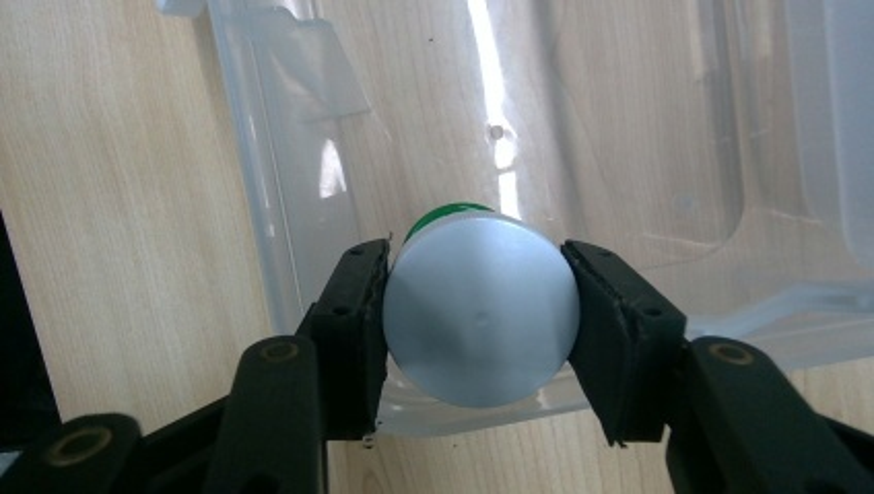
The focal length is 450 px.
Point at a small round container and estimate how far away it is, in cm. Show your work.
Location: (481, 309)
Edges: (436, 398), (523, 225)
Size in the image = √((523 - 436)² + (398 - 225)²) = 194 px
Actual size ≈ 3.9 cm
Depth = focal length × actual size / size in the image = 450 × 3.9 / 194 = 9.0 cm
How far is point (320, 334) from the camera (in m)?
0.072
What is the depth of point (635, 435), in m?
0.075
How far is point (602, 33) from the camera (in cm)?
19.4
